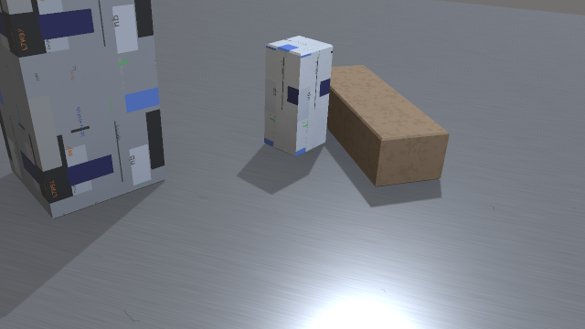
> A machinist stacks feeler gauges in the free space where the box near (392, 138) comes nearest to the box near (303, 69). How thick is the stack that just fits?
0.007 m.
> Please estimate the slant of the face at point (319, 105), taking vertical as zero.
0°.
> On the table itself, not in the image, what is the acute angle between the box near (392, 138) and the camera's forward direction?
18°.
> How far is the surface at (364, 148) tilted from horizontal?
90°.
